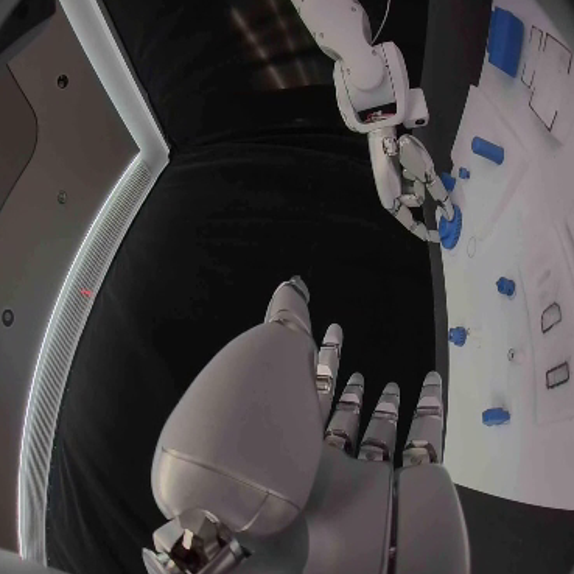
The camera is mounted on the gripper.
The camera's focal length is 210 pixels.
camera to the point at (128, 455) distance pls
Use cm.
approx. 58.3 cm
What is the Euclidean distance between the point at (156, 241) and the point at (374, 207)? Use cm.
approx. 110.9 cm
Can you tell if the point at (220, 279) is closer to the camera than the point at (156, 241)?
yes
